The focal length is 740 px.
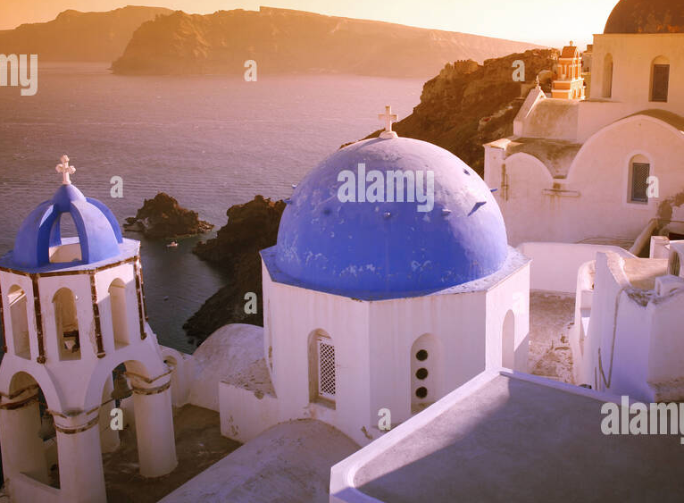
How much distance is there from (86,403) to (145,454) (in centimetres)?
170

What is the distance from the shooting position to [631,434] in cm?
759

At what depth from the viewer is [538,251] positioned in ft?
59.3

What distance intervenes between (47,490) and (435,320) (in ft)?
23.8

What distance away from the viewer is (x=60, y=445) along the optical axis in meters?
12.8

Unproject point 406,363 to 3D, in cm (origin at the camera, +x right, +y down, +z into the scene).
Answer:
(105, 180, 1205)

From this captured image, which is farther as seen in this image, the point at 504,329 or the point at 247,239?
the point at 247,239

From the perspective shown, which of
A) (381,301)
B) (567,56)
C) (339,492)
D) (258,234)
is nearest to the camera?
(339,492)

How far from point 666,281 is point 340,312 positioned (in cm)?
499

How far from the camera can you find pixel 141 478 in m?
14.0

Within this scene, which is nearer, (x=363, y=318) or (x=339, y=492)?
(x=339, y=492)

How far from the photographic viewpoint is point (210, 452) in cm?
1431

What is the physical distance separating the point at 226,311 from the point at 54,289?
2636 centimetres

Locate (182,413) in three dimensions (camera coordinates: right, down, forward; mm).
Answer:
(-3307, 3366, 15869)

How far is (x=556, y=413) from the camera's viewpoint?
796 centimetres

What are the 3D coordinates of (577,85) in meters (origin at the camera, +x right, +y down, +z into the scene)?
(10.14, -7.15, 31.35)

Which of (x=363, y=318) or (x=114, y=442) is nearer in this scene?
(x=363, y=318)

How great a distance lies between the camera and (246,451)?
12.2 m

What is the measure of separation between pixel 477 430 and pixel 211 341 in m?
9.86

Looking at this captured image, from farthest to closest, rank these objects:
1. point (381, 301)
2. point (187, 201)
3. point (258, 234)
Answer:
point (187, 201) > point (258, 234) > point (381, 301)

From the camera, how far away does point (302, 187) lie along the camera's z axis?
1311 centimetres

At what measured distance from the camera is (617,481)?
6790 mm

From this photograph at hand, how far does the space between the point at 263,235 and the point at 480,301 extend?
117 feet
